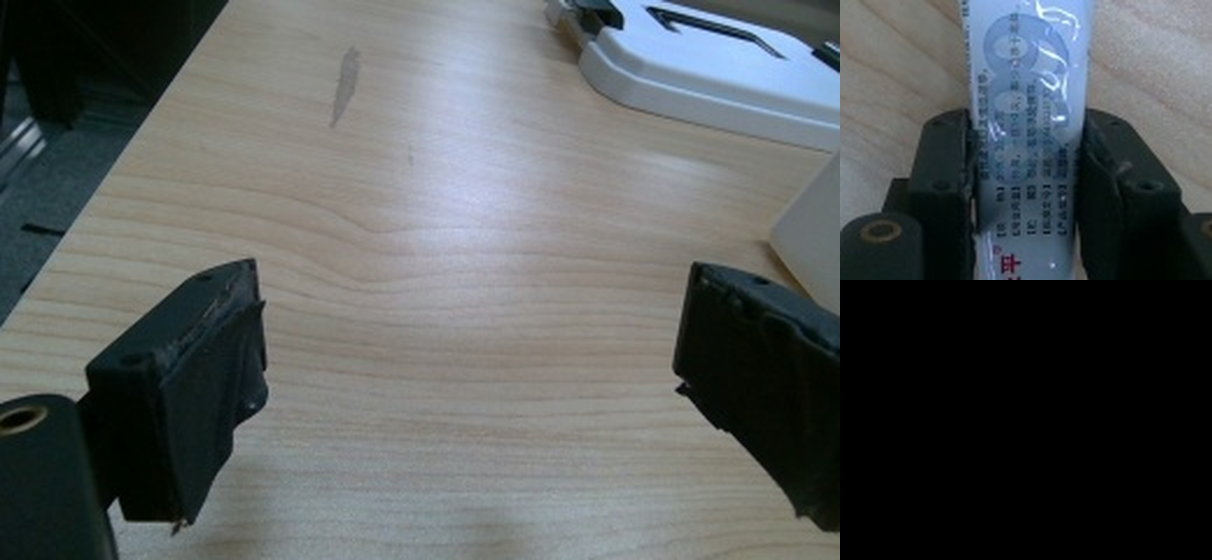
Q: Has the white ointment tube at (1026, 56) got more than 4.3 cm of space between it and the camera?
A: yes
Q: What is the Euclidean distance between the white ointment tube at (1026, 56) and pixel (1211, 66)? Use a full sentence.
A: The direct distance between the white ointment tube at (1026, 56) and pixel (1211, 66) works out to 4.9 cm.
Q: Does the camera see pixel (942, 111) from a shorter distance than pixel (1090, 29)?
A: no
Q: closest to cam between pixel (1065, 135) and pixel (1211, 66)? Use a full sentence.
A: Checking pixel (1065, 135) against pixel (1211, 66), the one with less depth is pixel (1065, 135).
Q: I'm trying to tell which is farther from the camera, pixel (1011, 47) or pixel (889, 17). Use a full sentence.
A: Measured from the camera, the farther of pixel (1011, 47) and pixel (889, 17) is pixel (889, 17).
